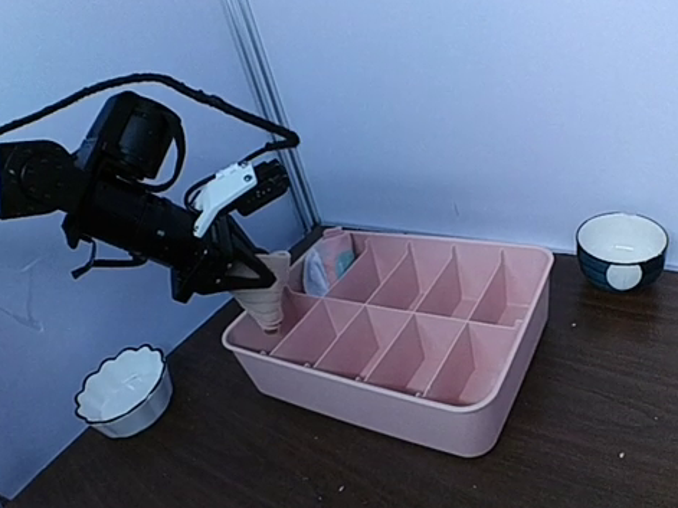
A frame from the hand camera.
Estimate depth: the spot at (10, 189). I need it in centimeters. 31.0 centimeters.
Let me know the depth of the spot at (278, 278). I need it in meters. Somewhere near 0.498 meters.
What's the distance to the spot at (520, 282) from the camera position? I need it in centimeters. About 52.5 centimeters.
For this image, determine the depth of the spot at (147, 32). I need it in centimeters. It's roughly 64.5 centimeters from the lens.
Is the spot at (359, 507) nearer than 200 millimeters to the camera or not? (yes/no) No
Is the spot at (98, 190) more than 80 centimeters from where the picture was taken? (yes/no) No
